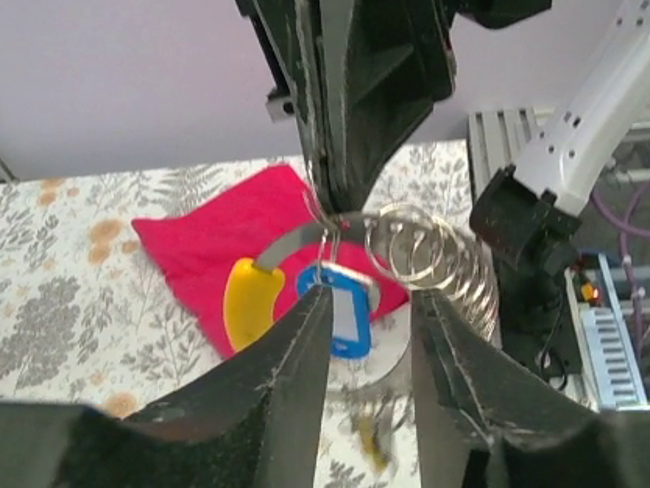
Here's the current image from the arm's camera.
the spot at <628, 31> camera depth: 452 mm
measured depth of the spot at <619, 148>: 745 mm
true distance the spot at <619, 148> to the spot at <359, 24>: 667 mm
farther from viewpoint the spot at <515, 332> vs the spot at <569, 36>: the spot at <569, 36>
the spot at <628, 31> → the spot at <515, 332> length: 287 mm
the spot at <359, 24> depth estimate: 192 mm
